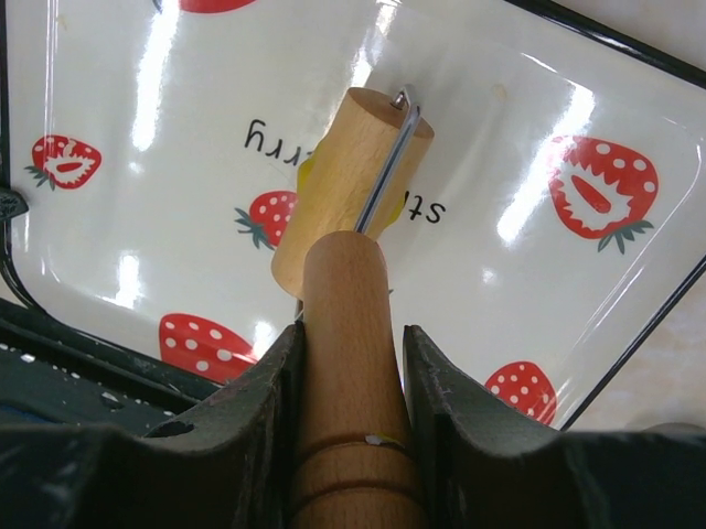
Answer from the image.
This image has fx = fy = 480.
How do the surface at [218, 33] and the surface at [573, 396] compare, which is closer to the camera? the surface at [218, 33]
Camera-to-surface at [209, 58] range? 8.8 inches
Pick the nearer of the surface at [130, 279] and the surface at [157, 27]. the surface at [157, 27]
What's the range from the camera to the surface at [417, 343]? 4.8 inches
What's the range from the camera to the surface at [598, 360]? 10.4 inches
